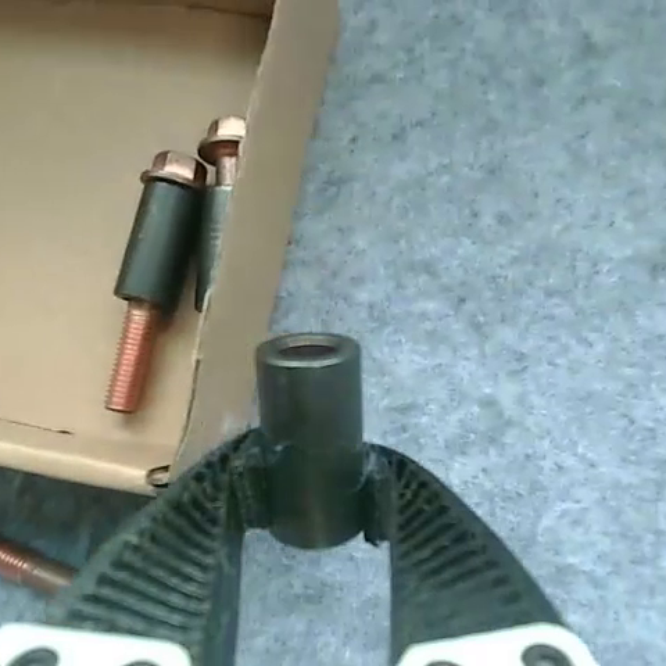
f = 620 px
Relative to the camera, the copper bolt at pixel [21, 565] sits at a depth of 17 centimeters.
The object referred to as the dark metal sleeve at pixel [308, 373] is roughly 4 centimeters long.
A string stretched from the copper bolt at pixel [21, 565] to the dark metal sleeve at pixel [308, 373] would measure 13 centimeters.
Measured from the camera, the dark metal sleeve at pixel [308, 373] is 10 centimeters away.
